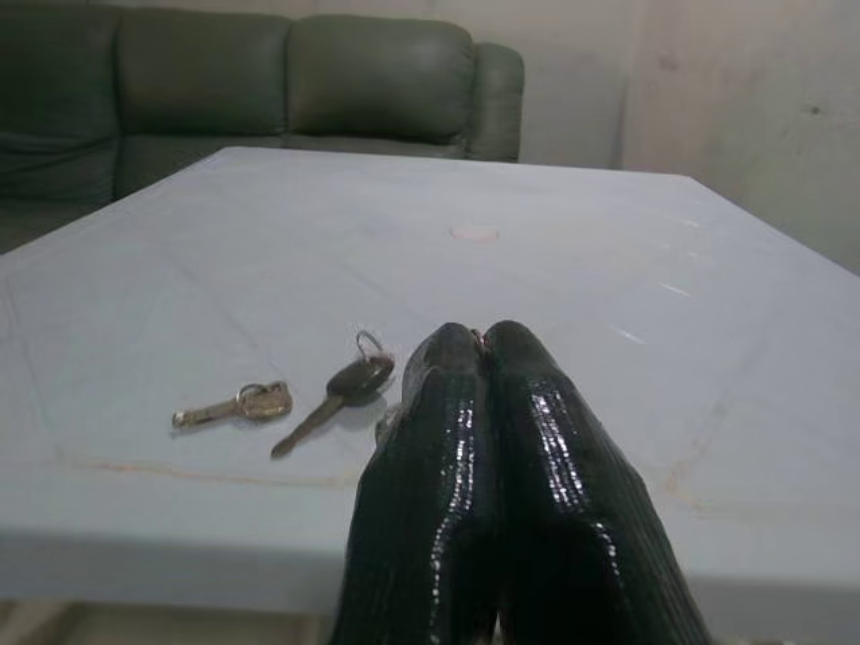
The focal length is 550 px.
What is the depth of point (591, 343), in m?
0.367
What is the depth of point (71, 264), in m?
0.432
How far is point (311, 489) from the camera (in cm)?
23.7
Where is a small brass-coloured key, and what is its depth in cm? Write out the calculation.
Location: (255, 402)
Edges: (172, 416), (290, 397)
Span in pixels = √((290 − 172)² + (416 − 397)²) = 120 px
Physical span ≈ 5.7 cm
Distance = focal length × physical span / span in pixels = 550 × 5.7 / 120 = 26.1 cm
